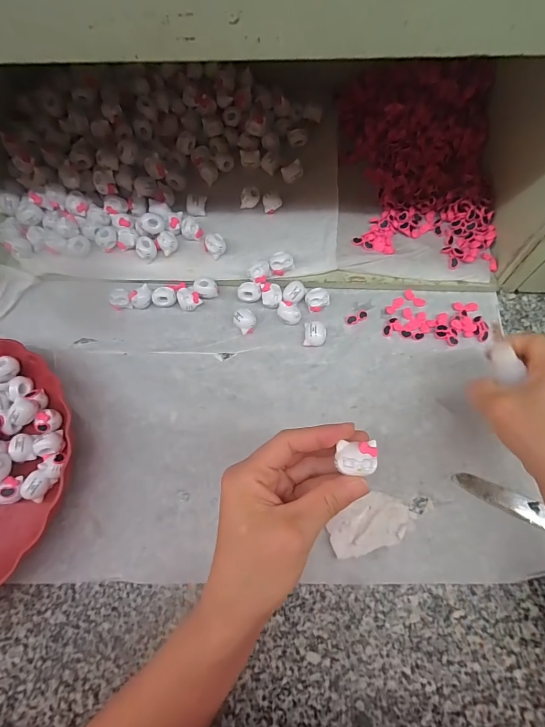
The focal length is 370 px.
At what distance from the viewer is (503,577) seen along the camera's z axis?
1.007ft

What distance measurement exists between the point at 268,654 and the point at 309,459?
17.2cm

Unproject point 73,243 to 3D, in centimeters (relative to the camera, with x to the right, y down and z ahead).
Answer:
(-21.9, -13.2, 40.9)

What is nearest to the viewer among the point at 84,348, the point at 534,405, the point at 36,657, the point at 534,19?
the point at 534,19

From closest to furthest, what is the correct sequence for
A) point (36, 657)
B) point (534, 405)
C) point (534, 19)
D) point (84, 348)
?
point (534, 19) < point (534, 405) < point (36, 657) < point (84, 348)

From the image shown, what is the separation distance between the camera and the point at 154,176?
1.420ft

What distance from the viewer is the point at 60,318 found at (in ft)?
1.367

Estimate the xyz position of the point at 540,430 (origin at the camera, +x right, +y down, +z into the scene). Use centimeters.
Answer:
(17.9, 4.4, 24.8)

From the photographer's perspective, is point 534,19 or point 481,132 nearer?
point 534,19

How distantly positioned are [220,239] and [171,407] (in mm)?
188

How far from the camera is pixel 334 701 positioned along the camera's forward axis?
0.283 meters

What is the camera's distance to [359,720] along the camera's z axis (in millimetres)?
278

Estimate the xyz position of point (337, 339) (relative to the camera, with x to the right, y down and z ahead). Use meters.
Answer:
(0.068, -0.025, 0.390)

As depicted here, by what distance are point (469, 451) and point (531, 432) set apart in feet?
0.322

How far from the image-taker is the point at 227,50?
199mm

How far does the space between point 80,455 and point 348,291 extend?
321 millimetres

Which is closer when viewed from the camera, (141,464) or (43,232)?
(141,464)

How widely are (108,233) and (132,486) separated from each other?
272 millimetres

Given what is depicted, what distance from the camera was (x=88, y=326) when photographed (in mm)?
411

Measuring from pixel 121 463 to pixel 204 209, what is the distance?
0.295 meters

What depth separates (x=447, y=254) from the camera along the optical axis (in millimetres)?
396

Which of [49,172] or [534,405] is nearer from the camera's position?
[534,405]

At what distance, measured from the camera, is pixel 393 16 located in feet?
0.600
